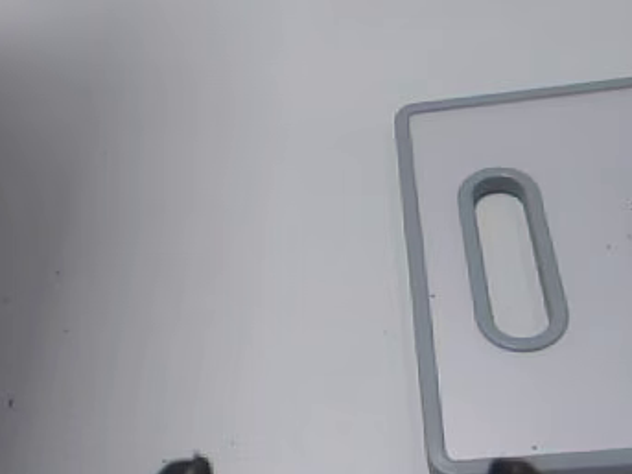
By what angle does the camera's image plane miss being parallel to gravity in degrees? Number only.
48

